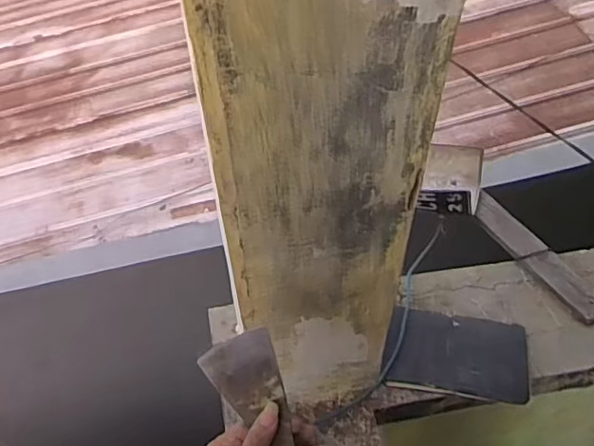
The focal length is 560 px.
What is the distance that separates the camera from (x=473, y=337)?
0.94m

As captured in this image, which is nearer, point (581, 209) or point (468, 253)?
point (468, 253)

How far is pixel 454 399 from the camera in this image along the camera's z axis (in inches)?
35.53

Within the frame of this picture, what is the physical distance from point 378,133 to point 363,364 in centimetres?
46.6

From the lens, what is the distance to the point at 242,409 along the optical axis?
1.713 ft

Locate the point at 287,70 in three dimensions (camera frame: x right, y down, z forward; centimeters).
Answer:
(-0.7, -11.1, 40.7)

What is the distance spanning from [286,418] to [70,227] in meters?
2.41

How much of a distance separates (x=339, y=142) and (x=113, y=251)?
90.31 inches

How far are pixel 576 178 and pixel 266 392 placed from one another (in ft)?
5.48

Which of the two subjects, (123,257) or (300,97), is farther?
(123,257)

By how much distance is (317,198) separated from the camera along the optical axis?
0.52 meters

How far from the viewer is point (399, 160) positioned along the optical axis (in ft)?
1.67

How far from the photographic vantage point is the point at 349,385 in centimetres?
88.0

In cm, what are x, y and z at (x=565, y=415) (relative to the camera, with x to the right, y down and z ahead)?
(59.5, 42.7, 123.6)

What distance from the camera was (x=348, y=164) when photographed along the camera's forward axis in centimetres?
49.7

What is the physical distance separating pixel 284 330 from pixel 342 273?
0.13 m

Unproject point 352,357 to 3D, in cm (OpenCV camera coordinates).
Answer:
(8.1, 19.6, 81.2)

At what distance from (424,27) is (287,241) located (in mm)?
250

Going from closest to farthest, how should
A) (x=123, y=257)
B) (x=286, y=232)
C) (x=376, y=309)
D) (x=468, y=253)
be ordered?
(x=286, y=232)
(x=376, y=309)
(x=468, y=253)
(x=123, y=257)

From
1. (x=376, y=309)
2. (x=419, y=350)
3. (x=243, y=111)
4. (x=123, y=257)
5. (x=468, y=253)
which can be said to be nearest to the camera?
(x=243, y=111)

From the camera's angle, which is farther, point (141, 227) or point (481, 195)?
point (141, 227)

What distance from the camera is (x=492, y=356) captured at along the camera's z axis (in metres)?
0.92

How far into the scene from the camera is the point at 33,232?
268.0 centimetres
